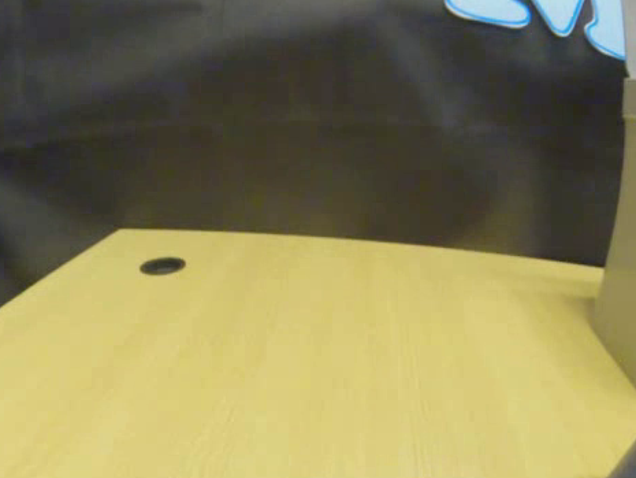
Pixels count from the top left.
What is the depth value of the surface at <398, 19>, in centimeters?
about 53.9cm
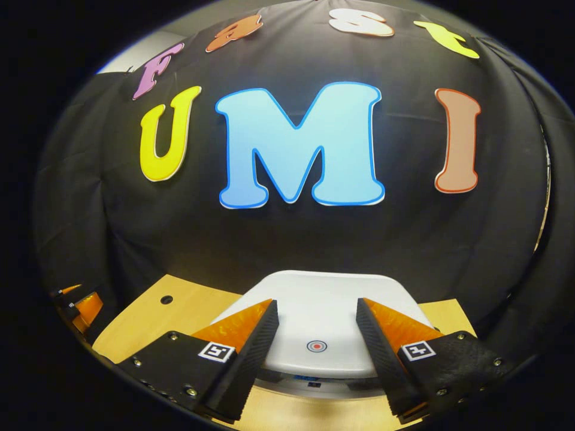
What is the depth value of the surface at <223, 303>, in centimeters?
about 53.8cm
